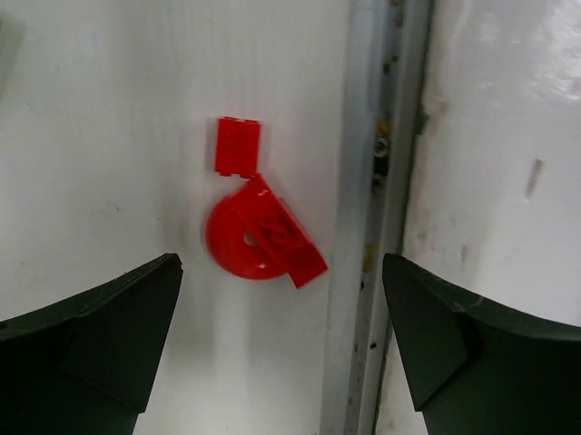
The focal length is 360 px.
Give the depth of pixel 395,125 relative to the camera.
156 mm.

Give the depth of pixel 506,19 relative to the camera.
136 mm.

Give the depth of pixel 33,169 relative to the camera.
139 mm.

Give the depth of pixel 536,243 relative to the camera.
173 mm.

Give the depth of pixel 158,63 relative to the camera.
131 mm.

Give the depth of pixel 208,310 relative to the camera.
169 mm.

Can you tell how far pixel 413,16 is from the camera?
139 mm.

